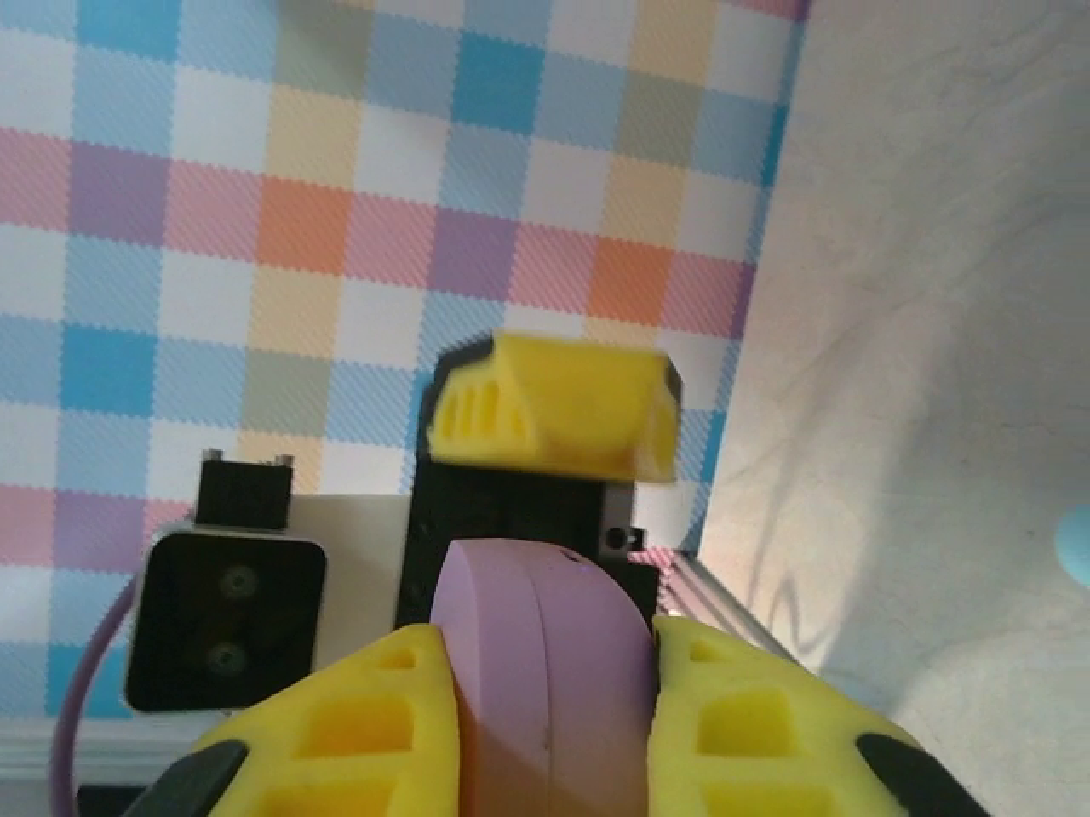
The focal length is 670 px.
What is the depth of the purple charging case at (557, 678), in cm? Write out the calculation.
True size ~ 2.3 cm
Opposite edges: (455, 678), (653, 678)
Size in pixels = 653 - 455 = 198 px
Distance = focal length * true size / size in pixels = 670 * 2.3 / 198 = 7.8 cm
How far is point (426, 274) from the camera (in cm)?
70.9
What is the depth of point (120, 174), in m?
0.648
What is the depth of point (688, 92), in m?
0.719
